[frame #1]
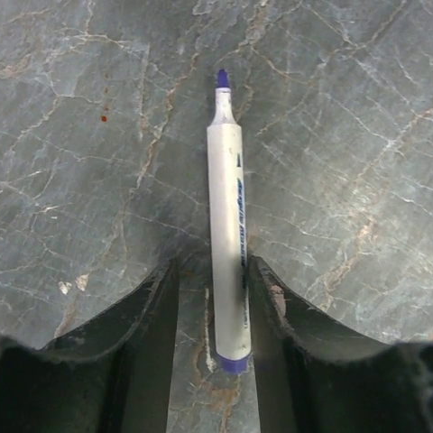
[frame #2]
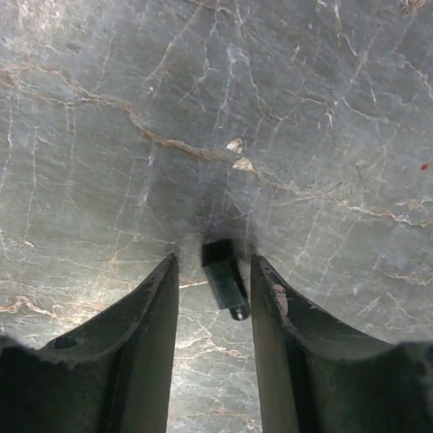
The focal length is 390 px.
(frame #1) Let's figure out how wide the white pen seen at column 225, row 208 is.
Approximately 13 mm.

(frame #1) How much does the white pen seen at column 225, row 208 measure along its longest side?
Approximately 111 mm.

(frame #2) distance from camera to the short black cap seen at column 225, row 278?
Approximately 145 mm.

